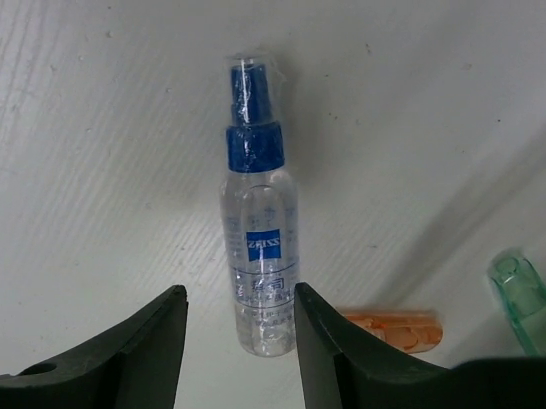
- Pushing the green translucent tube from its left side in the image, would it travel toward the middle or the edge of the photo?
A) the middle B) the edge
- B) the edge
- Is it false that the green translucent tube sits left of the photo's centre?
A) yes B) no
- A) yes
